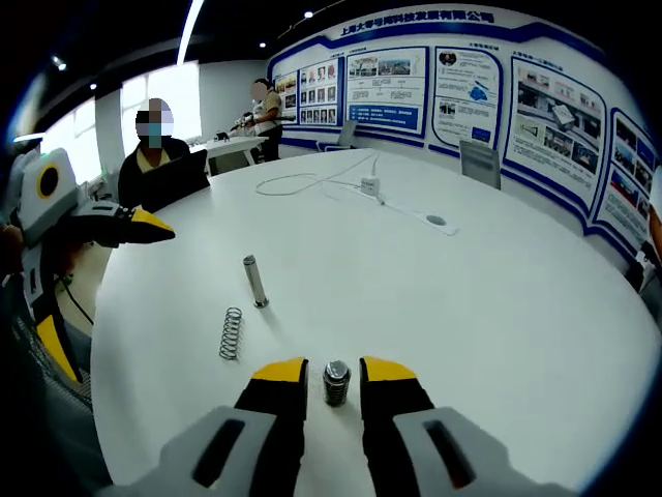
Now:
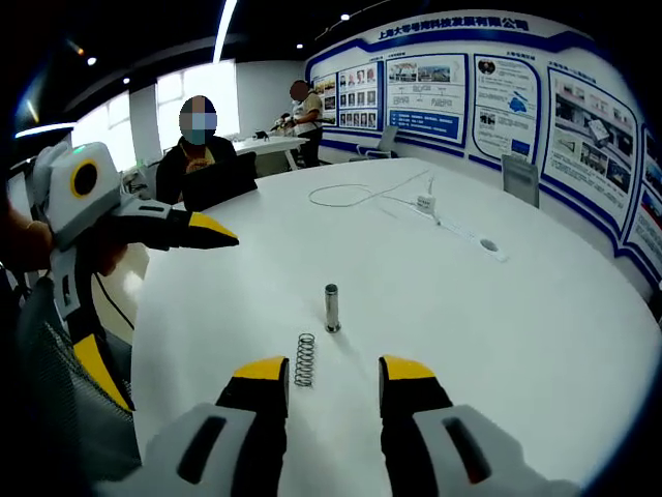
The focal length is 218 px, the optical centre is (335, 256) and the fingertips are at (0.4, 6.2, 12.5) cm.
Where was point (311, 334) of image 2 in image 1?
[238, 309]
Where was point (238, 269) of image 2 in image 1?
[185, 259]
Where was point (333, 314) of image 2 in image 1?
[257, 287]
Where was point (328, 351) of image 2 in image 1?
[256, 326]
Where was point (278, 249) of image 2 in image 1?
[222, 237]
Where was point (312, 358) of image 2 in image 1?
[239, 332]
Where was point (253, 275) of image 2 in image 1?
[198, 263]
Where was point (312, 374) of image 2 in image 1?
[238, 347]
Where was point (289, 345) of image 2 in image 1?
[220, 321]
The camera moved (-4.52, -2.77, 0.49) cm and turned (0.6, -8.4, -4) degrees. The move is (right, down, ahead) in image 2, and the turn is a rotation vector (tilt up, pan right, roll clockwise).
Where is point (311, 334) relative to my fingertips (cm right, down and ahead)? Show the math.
Match in image 1: (238, 309)
Lens distortion: too large to triangulate
Depth by eye ≈ 20.2 cm
Right of the camera ≈ -2.3 cm
Down from the camera ≈ 7.7 cm
From the fingertips = (right, down, depth) − fingertips = (-2.3, 7.7, 20.2) − (0.4, 6.2, 12.5) = (-2.7, 1.5, 7.7) cm
Between the fingers? no
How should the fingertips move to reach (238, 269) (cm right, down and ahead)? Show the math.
Match in image 1: (185, 259)
Lens distortion: too large to triangulate
Depth by eye ≈ 30.4 cm
Right of the camera ≈ -14.5 cm
Down from the camera ≈ 2.0 cm
From the fingertips = (right, down, depth) − fingertips = (-14.5, 2.0, 30.4) − (0.4, 6.2, 12.5) = (-14.9, -4.2, 17.9) cm
Between the fingers? no
